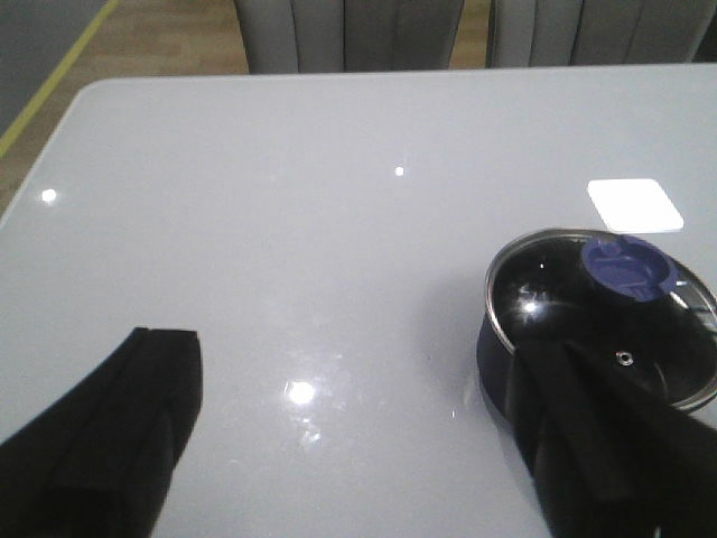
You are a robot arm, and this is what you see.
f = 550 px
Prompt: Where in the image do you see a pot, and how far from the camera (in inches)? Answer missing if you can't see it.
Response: 603,337, 14.8 inches

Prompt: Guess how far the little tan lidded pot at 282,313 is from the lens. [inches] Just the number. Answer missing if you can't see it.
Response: missing

